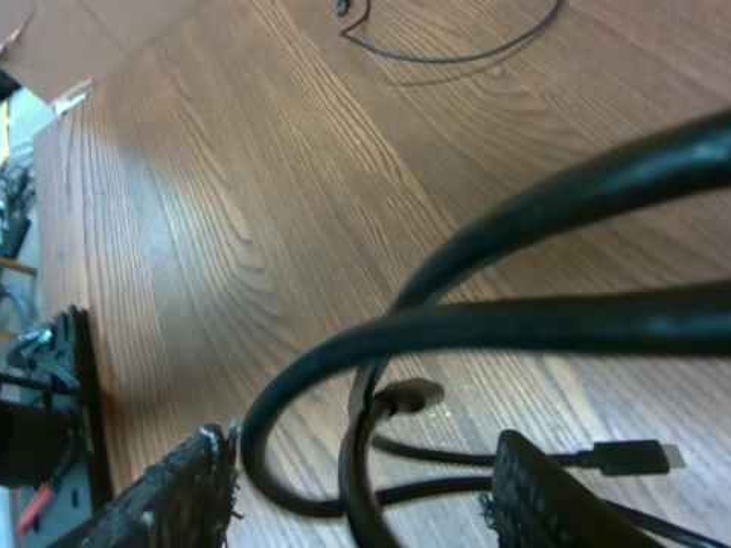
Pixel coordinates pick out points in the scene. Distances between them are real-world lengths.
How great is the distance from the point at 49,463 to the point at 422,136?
1.386 ft

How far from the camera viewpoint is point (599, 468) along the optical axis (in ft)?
0.94

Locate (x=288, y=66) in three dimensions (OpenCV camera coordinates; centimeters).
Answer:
(-9.0, -24.5, 57.9)

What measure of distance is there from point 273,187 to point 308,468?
27.3 centimetres

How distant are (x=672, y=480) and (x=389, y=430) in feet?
0.57

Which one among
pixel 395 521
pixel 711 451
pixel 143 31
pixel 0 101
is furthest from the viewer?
pixel 0 101

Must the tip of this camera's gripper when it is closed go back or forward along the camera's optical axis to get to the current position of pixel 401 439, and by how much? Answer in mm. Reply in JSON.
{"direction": "forward", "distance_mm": 248}

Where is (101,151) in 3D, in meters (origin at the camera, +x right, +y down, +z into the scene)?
(-0.357, -0.166, 0.666)

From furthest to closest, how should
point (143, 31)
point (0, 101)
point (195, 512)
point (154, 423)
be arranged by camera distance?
point (0, 101)
point (143, 31)
point (154, 423)
point (195, 512)

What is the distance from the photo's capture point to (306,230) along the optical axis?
0.46m

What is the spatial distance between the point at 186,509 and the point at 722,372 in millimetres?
317

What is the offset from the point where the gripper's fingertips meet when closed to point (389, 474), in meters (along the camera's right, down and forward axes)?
(0.015, 0.102, 0.242)

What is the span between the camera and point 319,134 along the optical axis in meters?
0.51

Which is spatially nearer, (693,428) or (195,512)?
(195,512)

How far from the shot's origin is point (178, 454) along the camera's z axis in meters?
0.08

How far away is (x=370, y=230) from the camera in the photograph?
43.0cm

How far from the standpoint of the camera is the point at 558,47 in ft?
1.43

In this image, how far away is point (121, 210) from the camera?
58.9 centimetres

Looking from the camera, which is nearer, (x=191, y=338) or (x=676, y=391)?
(x=676, y=391)

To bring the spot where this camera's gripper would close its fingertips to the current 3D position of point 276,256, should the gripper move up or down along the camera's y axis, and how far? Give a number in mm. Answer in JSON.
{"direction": "up", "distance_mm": 51}

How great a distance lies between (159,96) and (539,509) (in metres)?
0.72

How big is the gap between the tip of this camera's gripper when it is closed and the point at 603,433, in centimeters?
25.6

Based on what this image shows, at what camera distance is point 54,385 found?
1.445 ft

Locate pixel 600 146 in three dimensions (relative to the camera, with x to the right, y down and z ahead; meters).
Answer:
(0.182, -0.098, 0.377)

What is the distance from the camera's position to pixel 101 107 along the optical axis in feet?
2.36

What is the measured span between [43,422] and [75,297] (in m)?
0.19

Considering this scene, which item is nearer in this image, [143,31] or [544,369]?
[544,369]
